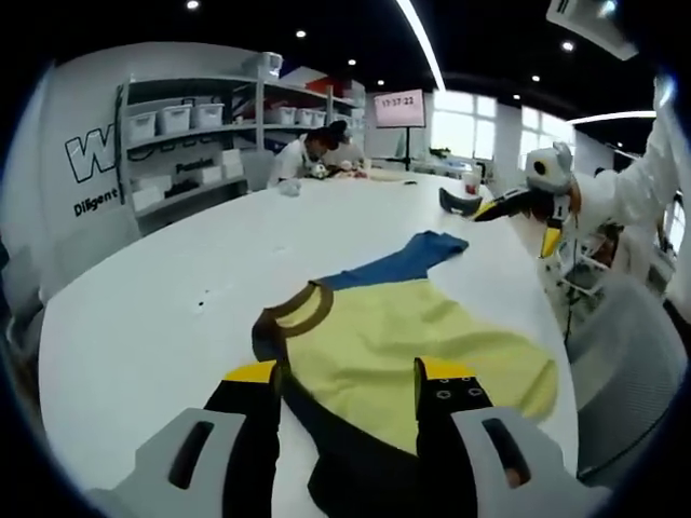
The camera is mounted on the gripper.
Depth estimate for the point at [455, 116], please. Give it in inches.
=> 161.1in
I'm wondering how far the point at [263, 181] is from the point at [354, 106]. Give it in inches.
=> 121.1in
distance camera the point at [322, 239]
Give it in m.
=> 0.546m
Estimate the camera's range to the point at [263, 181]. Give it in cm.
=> 192.7cm
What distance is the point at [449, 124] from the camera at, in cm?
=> 422.7cm
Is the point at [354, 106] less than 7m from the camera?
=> yes
